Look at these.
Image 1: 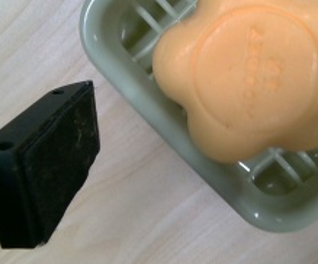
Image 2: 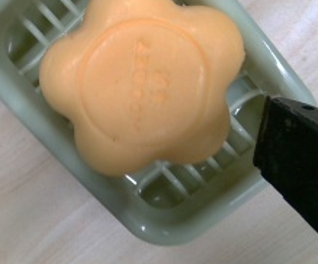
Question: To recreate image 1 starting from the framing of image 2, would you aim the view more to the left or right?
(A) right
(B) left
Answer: (B) left

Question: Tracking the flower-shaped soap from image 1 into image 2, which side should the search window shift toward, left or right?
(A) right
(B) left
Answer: (B) left

